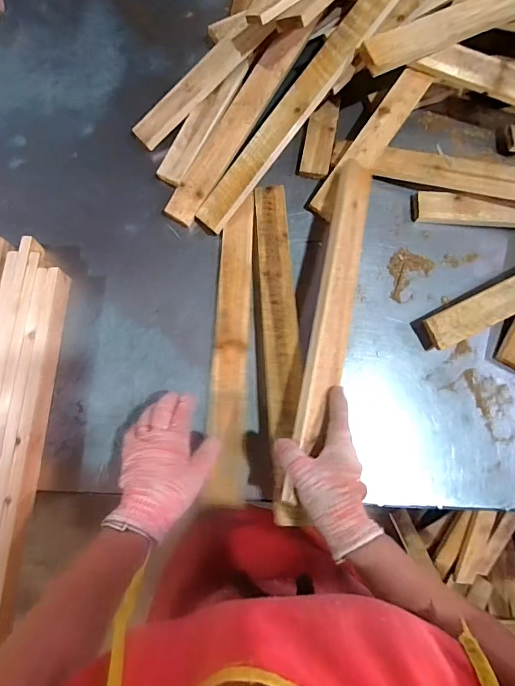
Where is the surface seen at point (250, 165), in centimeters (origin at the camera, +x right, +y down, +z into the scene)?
(-1.3, -28.8, 61.1)

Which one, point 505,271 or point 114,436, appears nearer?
point 114,436

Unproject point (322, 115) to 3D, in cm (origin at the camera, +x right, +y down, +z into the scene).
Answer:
(11.6, -40.9, 67.9)

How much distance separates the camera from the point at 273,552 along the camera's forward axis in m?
0.649

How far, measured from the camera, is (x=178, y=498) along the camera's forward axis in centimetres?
45.6

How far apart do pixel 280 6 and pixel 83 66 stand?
395 millimetres

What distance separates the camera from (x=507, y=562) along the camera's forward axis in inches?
50.09

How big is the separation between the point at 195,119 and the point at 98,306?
0.360 metres

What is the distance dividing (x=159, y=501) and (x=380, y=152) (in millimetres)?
623

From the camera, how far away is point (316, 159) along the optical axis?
66.5cm

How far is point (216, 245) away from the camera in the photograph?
0.630 metres

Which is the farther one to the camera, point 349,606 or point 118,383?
point 118,383

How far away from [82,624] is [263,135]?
65.8cm

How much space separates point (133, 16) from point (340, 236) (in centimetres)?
62.3

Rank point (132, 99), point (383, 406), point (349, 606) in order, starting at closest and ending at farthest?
point (349, 606)
point (383, 406)
point (132, 99)

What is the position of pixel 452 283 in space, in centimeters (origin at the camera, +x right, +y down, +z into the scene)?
(32.4, -10.2, 66.7)

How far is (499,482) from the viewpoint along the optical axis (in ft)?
1.987

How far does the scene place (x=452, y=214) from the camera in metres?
0.667

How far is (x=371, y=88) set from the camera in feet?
2.234

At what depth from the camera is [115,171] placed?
2.149 ft

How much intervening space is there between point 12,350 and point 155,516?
1.040 feet

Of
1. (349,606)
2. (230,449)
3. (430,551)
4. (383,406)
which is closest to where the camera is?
(349,606)

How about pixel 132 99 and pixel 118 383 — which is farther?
pixel 132 99
